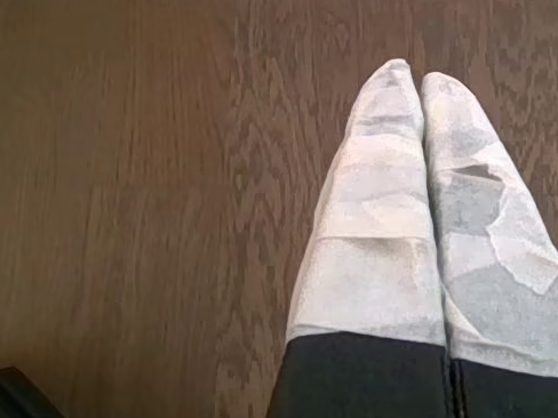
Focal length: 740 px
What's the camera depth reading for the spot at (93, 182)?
755 millimeters

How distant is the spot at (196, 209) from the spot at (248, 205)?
52 millimeters

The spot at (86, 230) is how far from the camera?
748 millimeters

